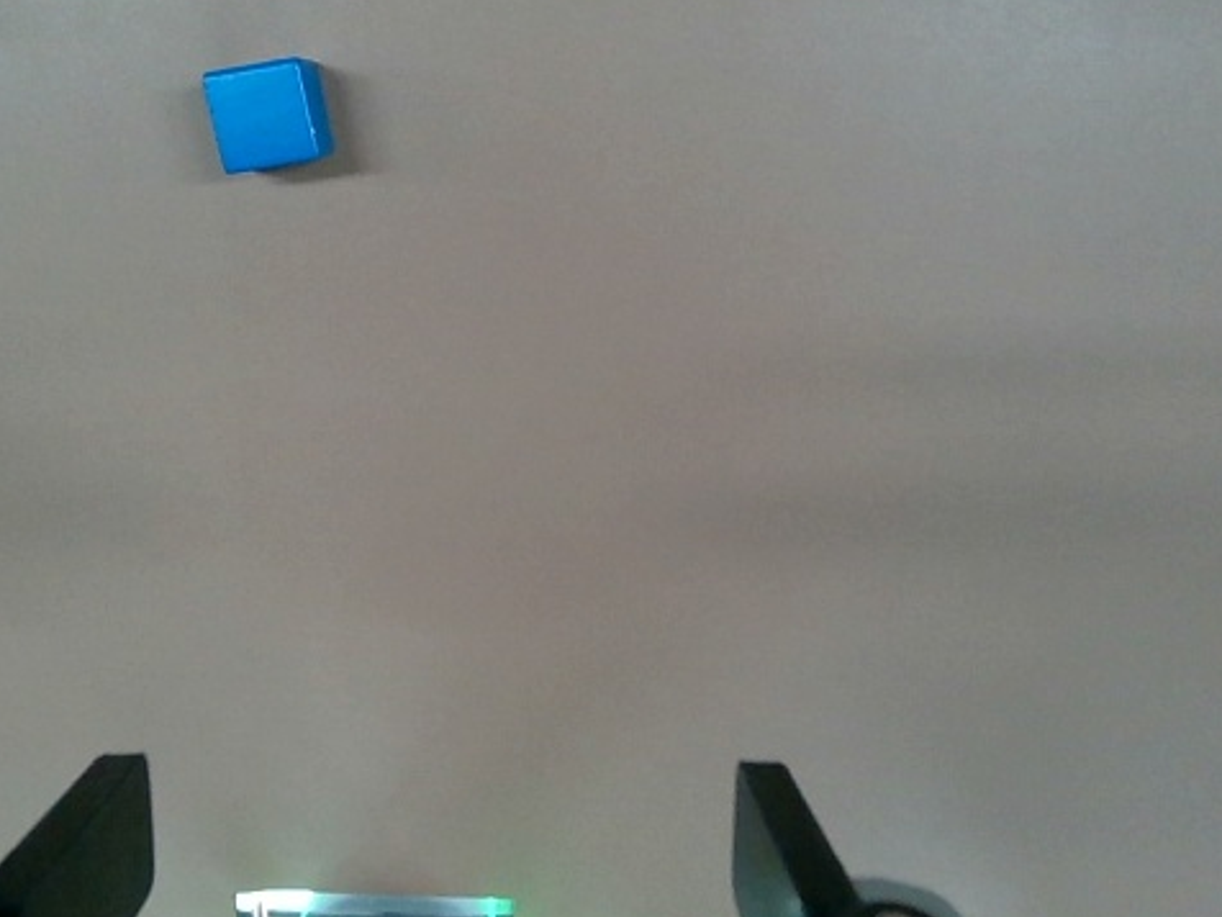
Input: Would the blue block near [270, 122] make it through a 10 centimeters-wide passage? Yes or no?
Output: yes
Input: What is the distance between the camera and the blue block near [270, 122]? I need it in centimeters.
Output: 49 centimeters
